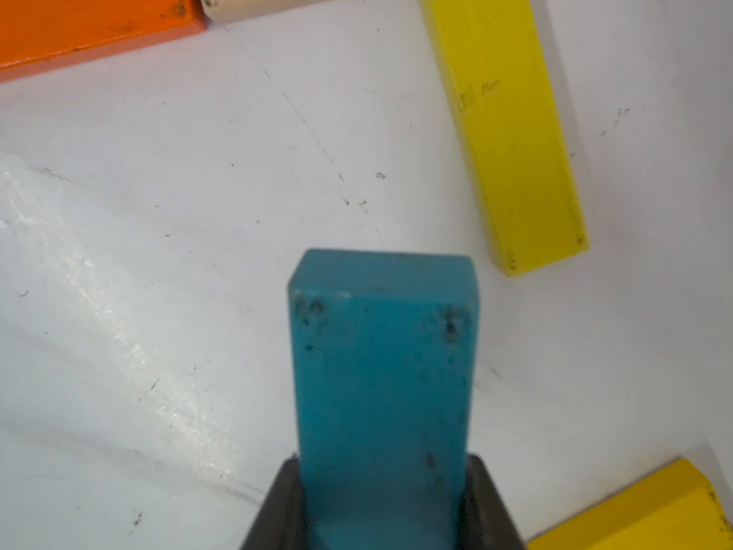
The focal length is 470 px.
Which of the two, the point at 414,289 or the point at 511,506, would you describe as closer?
the point at 414,289

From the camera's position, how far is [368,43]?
0.142 m

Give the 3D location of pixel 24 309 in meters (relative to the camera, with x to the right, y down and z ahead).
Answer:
(-0.113, 0.010, 0.158)

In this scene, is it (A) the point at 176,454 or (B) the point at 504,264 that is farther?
(A) the point at 176,454

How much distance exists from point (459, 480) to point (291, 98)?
0.113 metres

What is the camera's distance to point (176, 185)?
14.9 centimetres

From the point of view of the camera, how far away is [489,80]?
13.4 cm

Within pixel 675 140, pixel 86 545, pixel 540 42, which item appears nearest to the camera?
pixel 540 42

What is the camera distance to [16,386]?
0.164 m

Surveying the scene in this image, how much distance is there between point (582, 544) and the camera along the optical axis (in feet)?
0.589

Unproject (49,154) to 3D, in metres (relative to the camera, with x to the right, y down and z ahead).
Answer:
(-0.100, -0.036, 0.146)

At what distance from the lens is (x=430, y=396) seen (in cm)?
7.2

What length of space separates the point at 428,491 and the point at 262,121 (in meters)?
0.112

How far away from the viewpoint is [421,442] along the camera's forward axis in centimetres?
7.6

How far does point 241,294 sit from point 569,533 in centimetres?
14.9

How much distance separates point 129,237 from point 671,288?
0.191 metres

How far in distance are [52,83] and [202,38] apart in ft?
0.158

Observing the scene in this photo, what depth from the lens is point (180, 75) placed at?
0.141 meters

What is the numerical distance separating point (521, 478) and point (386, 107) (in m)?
0.139

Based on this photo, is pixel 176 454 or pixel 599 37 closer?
pixel 599 37

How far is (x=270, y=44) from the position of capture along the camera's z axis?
0.140 meters

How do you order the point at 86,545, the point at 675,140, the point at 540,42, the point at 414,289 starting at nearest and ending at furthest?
the point at 414,289, the point at 540,42, the point at 675,140, the point at 86,545

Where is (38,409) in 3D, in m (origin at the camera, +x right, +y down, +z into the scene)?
(-0.112, 0.042, 0.167)
